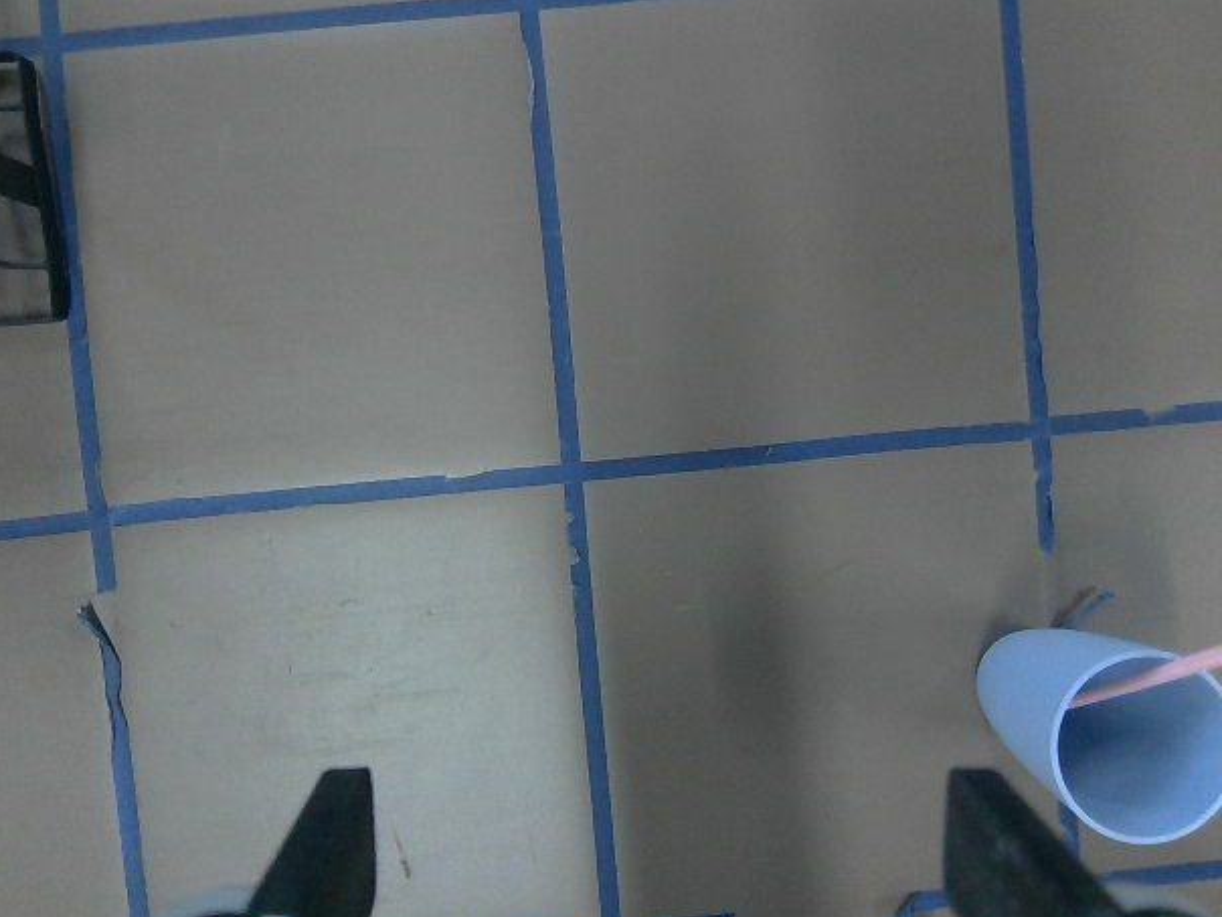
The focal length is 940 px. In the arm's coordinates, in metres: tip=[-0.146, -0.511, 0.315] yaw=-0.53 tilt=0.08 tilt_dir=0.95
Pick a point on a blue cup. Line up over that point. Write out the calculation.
Blue cup: pixel (1133, 760)
Going straight down, the gripper lands at: (600, 551)
Error right in the image ≈ 0.243 m
Error up in the image ≈ -0.093 m
Image right, in the arm's axes = (cos(yaw), sin(yaw)) = (cos(-0.53), sin(-0.53)) = (0.863, -0.506)
Image up, in the arm's axes = (-sin(yaw), cos(yaw)) = (0.506, 0.863)
Move = error right * image right + error up * image up = 0.243 * (0.863, -0.506) + (-0.093) * (0.506, 0.863) = (0.163, -0.203) m
Target = tip + move = (-0.146, -0.511) + (0.163, -0.203) = (0.017, -0.714) m
Distance to move = sqrt(0.163^2 + (-0.203)^2) = 0.260 m
Already lined up (within 0.02 m)? 0.260 >= 0.02, so no
